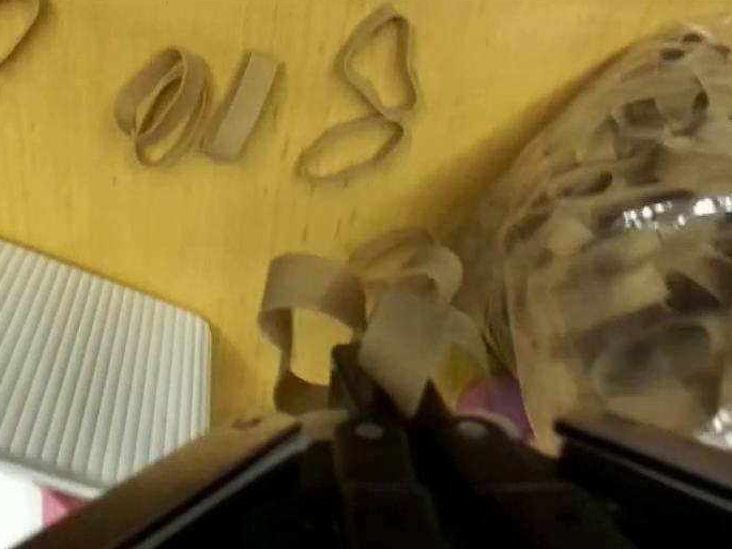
true distance the spot at (588, 186) to the spot at (420, 209)	0.12m.
camera range to the spot at (516, 33)	0.37m.
farther from viewpoint the spot at (39, 408) vs the spot at (20, 198)	The spot at (20, 198).
the spot at (5, 47) vs the spot at (182, 225) farther	The spot at (182, 225).
